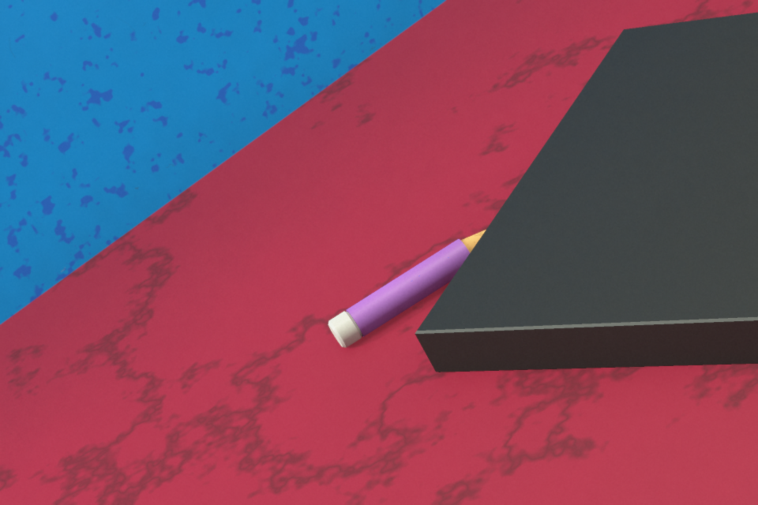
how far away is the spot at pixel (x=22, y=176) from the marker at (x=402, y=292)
around 35.4 cm

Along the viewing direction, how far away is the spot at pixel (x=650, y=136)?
around 94.1 cm

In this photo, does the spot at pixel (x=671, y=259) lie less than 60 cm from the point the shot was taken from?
no

